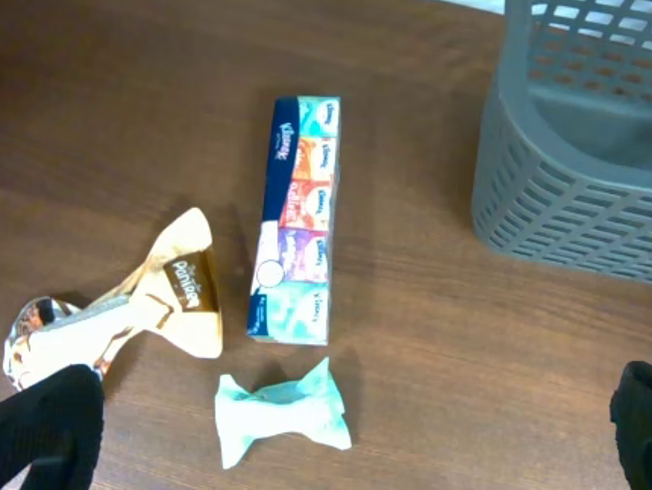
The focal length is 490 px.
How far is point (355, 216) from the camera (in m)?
0.561
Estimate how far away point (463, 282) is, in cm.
54.1
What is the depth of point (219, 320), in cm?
48.1
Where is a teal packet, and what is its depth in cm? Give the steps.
Position in the image: (291, 407)
Edges: (215, 423), (341, 403)
Apparent size = √((341 - 215)² + (423 - 403)²) = 128 px
Actual size ≈ 11.4 cm
Distance from the camera = focal length · actual size / apparent size = 490 · 11.4 / 128 = 43.6 cm
